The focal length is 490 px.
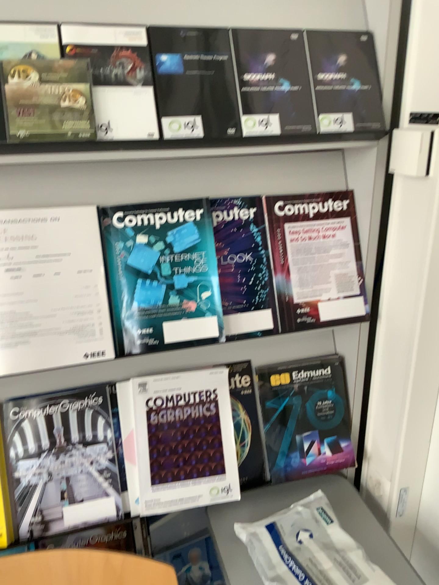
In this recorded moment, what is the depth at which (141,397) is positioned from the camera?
3.34ft

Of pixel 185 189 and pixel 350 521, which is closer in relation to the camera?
pixel 185 189

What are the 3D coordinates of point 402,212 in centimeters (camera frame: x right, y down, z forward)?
(35, -14, 93)

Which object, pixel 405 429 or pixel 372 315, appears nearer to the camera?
pixel 405 429

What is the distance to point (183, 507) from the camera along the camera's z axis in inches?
40.6

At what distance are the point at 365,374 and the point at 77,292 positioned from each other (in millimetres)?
720

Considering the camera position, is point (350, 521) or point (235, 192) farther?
point (350, 521)

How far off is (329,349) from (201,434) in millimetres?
362

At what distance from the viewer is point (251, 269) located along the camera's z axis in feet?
3.12

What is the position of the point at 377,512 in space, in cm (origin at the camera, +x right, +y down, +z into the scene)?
(36, 51, 111)

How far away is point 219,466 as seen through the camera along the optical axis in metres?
1.04

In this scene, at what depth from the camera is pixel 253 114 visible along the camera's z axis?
2.69ft

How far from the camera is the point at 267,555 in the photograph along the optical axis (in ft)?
3.02

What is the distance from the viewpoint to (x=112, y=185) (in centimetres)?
91

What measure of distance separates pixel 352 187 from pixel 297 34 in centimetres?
32

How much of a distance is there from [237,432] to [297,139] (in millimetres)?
635

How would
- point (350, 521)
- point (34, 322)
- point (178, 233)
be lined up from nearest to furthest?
point (34, 322) < point (178, 233) < point (350, 521)

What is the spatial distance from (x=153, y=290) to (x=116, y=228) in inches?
5.2

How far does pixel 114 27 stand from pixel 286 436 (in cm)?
88

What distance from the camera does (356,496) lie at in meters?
1.13

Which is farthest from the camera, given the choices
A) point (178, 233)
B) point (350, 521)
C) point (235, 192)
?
point (350, 521)

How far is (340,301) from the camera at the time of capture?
3.28 ft

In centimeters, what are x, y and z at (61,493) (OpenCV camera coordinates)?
(-31, 42, 98)
